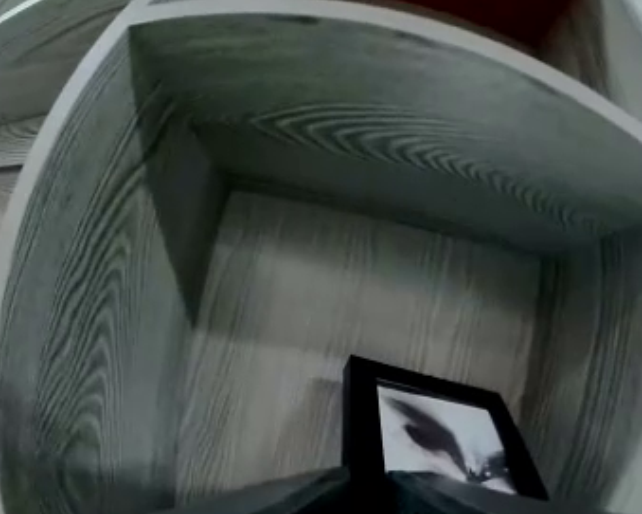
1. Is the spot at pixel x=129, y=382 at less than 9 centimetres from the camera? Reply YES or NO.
NO.
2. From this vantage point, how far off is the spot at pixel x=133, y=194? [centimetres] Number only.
11.7
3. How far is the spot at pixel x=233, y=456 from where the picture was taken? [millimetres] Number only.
161
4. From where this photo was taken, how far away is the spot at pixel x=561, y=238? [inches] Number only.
5.9
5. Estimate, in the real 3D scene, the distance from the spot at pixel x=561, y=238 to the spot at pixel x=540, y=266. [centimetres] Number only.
4.8
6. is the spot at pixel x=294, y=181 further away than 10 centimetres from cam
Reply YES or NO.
YES.
